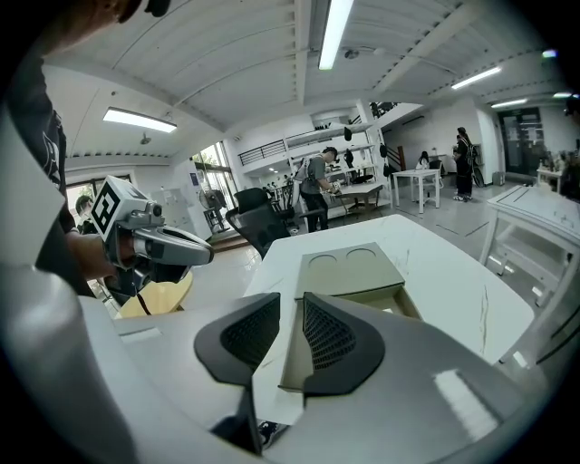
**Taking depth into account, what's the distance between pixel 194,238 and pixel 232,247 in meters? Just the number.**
3.20

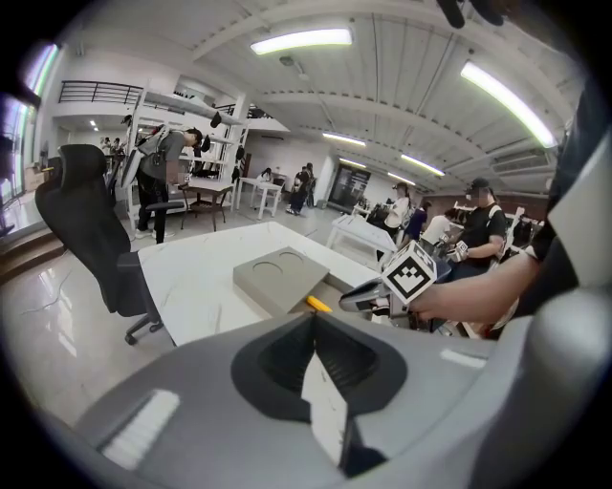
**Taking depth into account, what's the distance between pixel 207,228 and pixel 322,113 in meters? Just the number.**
3.81

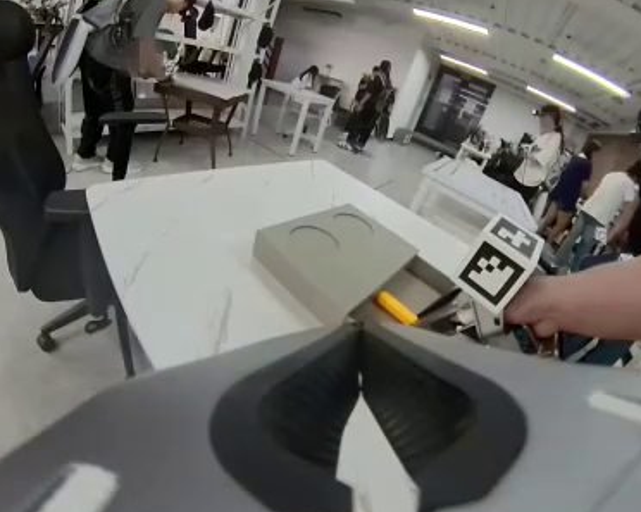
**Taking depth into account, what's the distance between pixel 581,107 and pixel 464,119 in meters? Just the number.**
2.62

